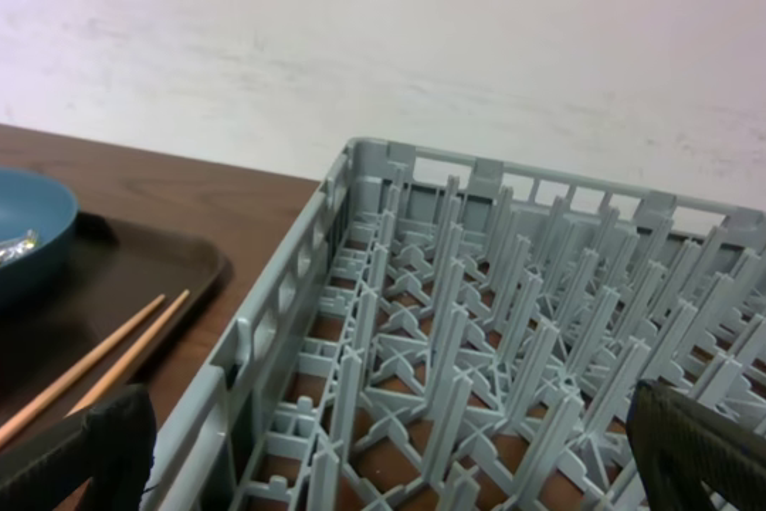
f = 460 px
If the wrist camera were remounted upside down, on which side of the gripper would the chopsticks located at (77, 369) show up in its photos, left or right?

right

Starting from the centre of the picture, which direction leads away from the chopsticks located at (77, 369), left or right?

right

